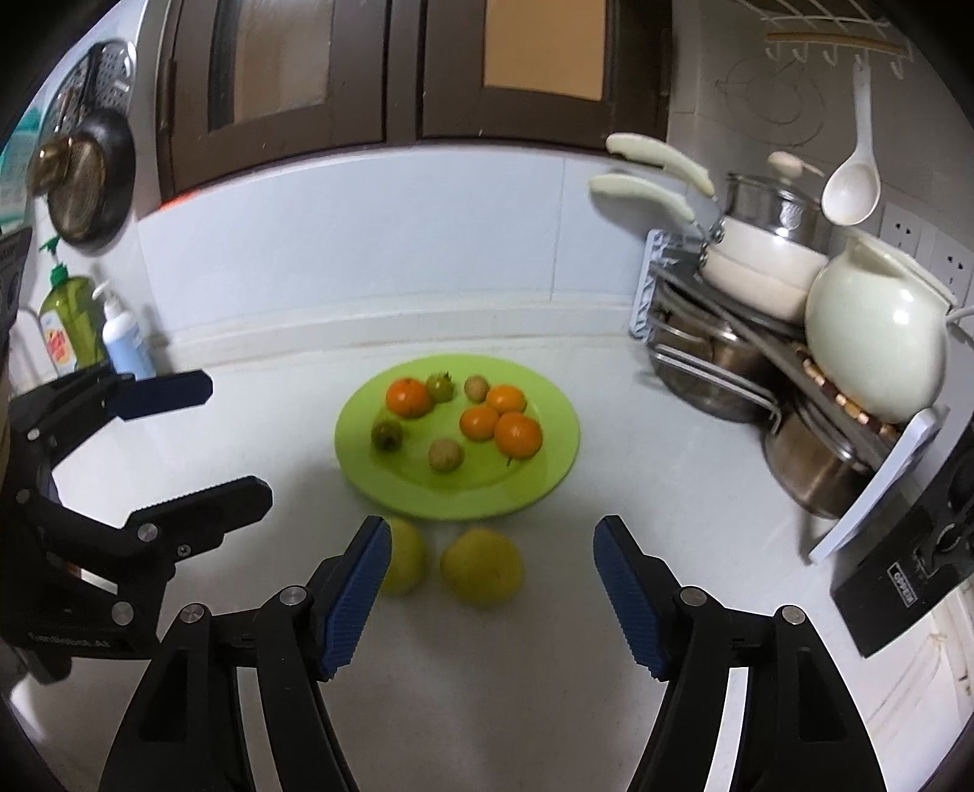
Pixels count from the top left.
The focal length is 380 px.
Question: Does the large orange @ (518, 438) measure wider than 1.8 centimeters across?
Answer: yes

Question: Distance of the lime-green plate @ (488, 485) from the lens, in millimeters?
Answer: Maybe 293 millimeters.

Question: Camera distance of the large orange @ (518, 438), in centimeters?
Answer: About 30.1 centimeters.

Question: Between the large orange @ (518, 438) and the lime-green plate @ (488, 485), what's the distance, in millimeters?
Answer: It comes to 45 millimeters.

